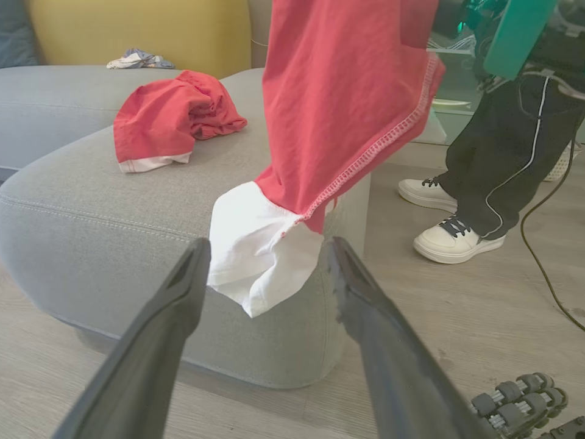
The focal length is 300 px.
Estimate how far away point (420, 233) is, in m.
0.904
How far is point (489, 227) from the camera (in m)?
0.756
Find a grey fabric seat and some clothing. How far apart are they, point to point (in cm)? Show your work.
Grey fabric seat: pixel (97, 226), depth: about 36.9 cm
Clothing: pixel (506, 150), depth: about 64.9 cm
Offset across the image: about 74.8 cm
Depth offset = 64.9 - 36.9 = 28.0 cm
Straight-line distance = sqrt(offset across the image^2 + depth offset^2) = sqrt(74.8^2 + 28.0^2) = 79.9 cm
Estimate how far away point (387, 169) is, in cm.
126.8
